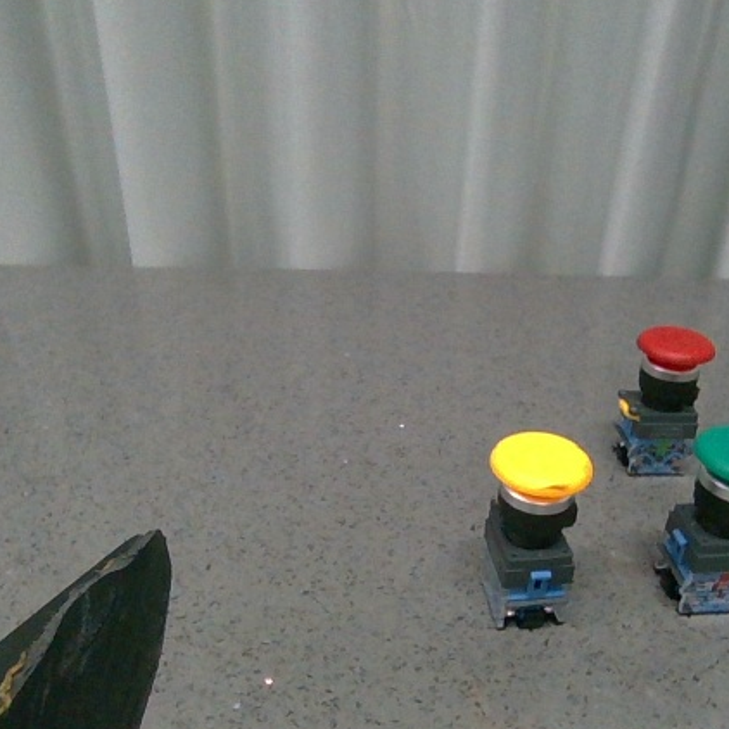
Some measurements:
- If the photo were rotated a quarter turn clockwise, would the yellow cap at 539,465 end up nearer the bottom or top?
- bottom
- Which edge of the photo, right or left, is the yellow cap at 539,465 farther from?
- left
